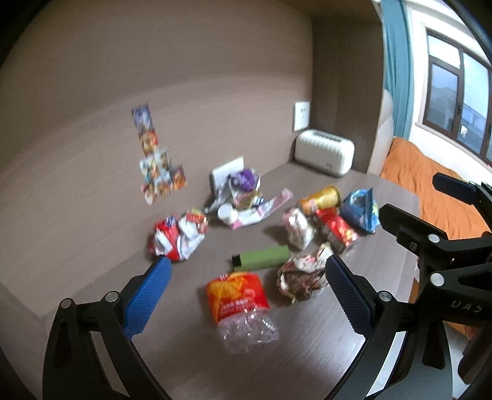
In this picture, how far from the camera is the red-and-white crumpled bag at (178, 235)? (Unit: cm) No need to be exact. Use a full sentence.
From the viewpoint of this photo, the red-and-white crumpled bag at (178, 235) is 28cm away.

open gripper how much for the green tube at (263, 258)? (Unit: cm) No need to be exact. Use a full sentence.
From the image, the width of the green tube at (263, 258) is estimated at 3cm.

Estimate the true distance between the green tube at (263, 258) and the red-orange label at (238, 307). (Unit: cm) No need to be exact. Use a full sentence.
distance from the green tube at (263, 258) to the red-orange label at (238, 307) is roughly 10cm

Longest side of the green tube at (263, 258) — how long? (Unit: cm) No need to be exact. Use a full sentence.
Judging from the image, the green tube at (263, 258) is about 9cm long.

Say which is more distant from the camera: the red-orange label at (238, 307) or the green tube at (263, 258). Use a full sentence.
Comparing how far the red-orange label at (238, 307) and the green tube at (263, 258) are from the camera, the farther is the green tube.

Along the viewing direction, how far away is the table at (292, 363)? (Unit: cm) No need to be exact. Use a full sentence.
The z-distance from the camera to the table at (292, 363) is 19cm.

